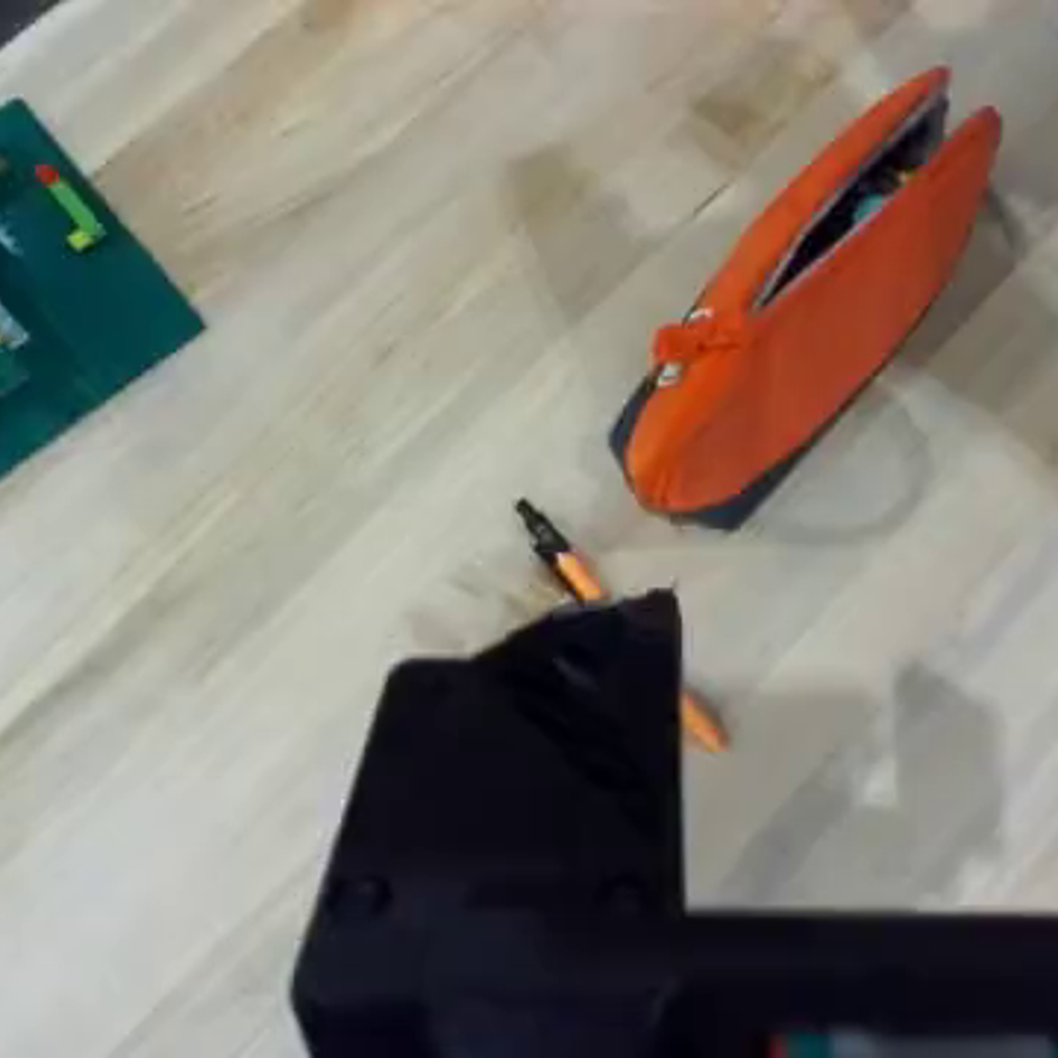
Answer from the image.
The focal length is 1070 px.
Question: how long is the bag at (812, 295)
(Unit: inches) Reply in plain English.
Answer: The estimate for the length of the bag at (812, 295) is 8.7in.

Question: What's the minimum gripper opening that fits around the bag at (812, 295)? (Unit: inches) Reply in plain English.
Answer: Measured across, the bag at (812, 295) comes to 3.4in.

